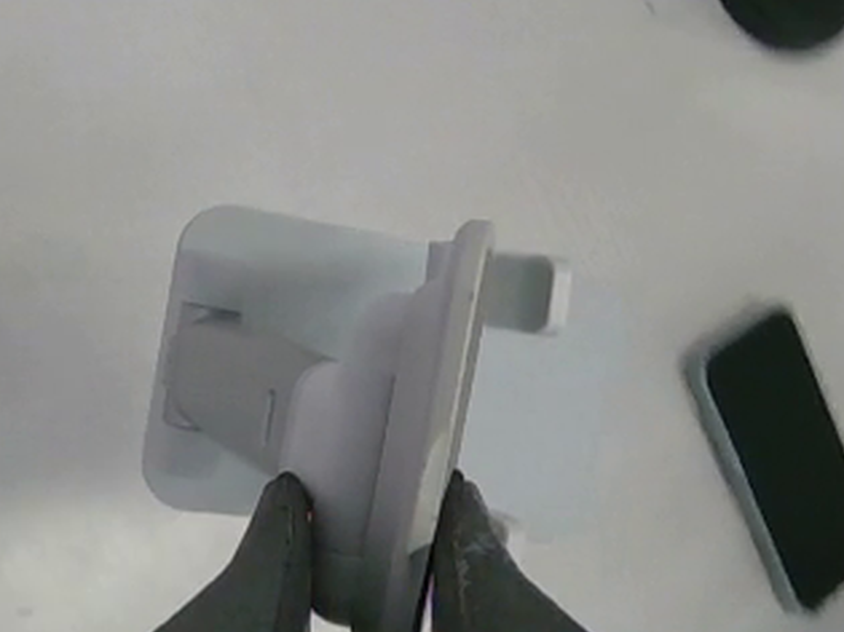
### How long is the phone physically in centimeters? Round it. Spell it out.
Fifteen centimetres

